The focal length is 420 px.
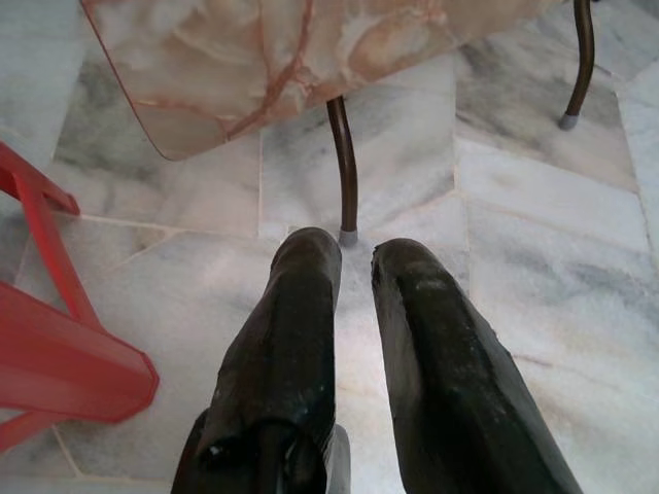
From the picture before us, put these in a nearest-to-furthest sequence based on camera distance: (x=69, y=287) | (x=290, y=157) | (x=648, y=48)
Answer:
(x=69, y=287) → (x=290, y=157) → (x=648, y=48)

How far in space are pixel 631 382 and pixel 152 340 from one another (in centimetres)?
65.3

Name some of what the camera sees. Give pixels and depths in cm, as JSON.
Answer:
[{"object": "thin curved dark metal leg", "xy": [346, 171], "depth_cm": 53.7}, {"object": "grey-veined marble floor", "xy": [534, 206], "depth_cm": 68.6}]

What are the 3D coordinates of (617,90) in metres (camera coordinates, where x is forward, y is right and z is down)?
(0.831, 0.584, -0.308)

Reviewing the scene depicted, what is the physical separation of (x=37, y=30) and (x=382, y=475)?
1.01 meters

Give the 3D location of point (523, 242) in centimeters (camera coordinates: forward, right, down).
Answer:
(65.2, 30.9, -0.1)

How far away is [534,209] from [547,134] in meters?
0.18

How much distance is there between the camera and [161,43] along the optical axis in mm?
273

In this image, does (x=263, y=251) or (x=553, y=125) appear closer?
(x=263, y=251)

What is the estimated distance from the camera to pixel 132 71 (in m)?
0.28

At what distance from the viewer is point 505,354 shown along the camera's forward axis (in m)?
0.06

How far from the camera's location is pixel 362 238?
0.63 m

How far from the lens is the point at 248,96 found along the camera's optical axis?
1.143ft

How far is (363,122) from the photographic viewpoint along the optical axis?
733 mm

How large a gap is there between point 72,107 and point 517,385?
2.819ft

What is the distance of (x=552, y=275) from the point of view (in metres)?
0.63

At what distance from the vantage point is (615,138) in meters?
0.78

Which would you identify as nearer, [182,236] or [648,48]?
[182,236]
